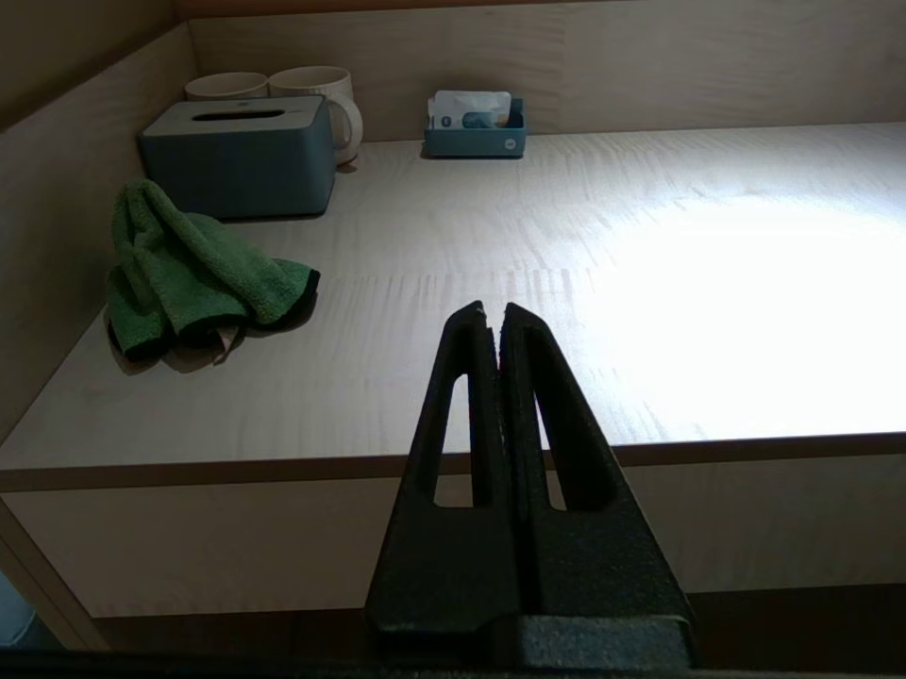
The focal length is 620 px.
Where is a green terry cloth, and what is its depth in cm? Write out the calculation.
Pixel: (195, 284)
Endpoints: (157, 354), (227, 227)
Size in the image = √((227 − 157)² + (354 − 227)²) = 145 px
True size ≈ 10.6 cm
Depth = focal length × true size / size in the image = 620 × 10.6 / 145 = 45.3 cm
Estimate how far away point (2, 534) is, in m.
0.396
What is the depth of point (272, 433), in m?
0.378
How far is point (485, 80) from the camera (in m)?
0.730
